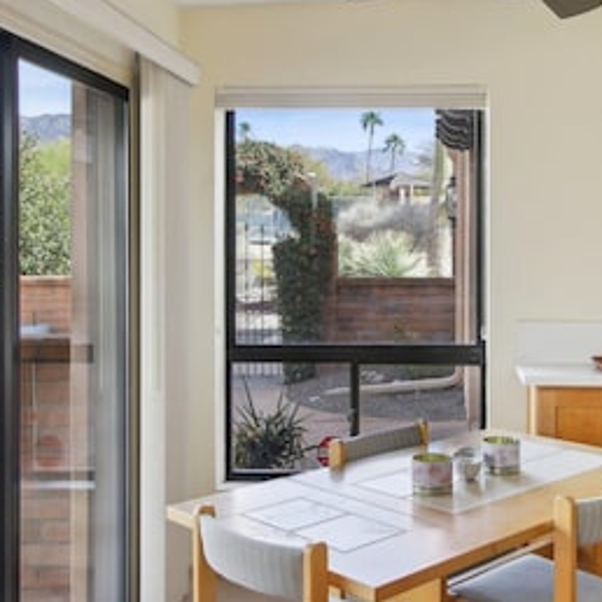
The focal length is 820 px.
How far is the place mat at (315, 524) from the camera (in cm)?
197.5
